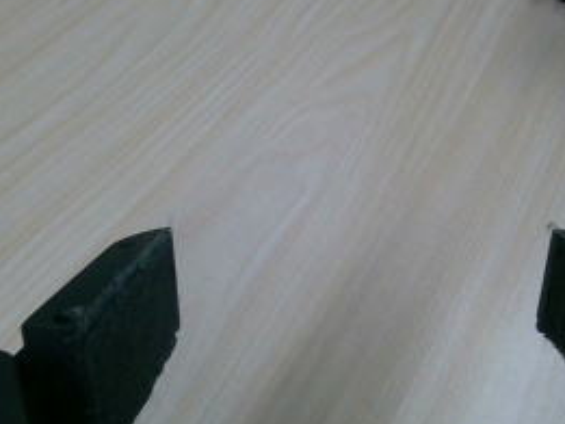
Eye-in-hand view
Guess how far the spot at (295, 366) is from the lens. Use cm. Roughly 18.3 cm
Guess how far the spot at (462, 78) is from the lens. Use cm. Roughly 26.1 cm
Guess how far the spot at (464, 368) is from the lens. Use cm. Roughly 18.0 cm
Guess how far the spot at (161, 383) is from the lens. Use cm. Roughly 18.1 cm
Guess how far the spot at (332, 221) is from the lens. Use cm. Roughly 21.5 cm
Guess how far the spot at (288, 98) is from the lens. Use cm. Roughly 25.3 cm
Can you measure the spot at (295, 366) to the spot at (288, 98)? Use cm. Roughly 14.0 cm
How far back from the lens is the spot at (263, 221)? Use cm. Roughly 21.5 cm
